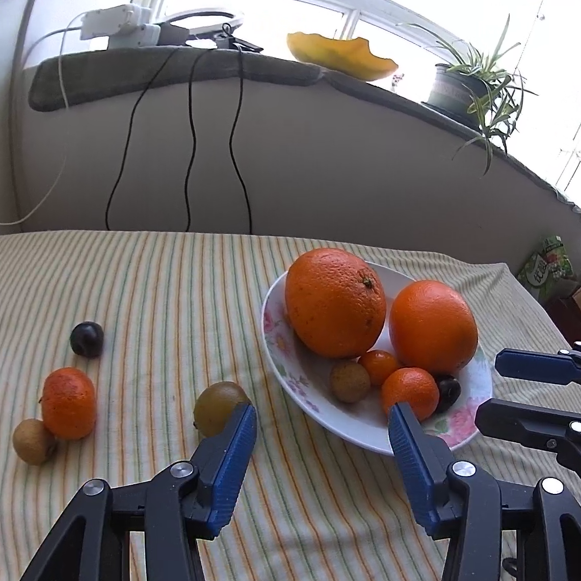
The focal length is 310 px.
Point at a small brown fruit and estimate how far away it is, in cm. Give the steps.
Position in the image: (349, 381)
Endpoints: (329, 381), (370, 381)
Apparent span = 370 - 329 = 41 px
Real span: about 2.5 cm
Depth = focal length * real span / apparent span = 310 * 2.5 / 41 = 18.9 cm
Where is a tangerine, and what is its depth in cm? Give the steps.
Position in the image: (335, 298)
Endpoints: (335, 248), (335, 358)
Apparent span = 358 - 248 = 110 px
Real span: about 6.6 cm
Depth = focal length * real span / apparent span = 310 * 6.6 / 110 = 18.6 cm
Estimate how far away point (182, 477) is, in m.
0.071
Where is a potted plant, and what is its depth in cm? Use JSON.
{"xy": [494, 100], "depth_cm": 34.1}
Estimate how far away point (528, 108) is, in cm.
108.2
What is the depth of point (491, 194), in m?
0.547
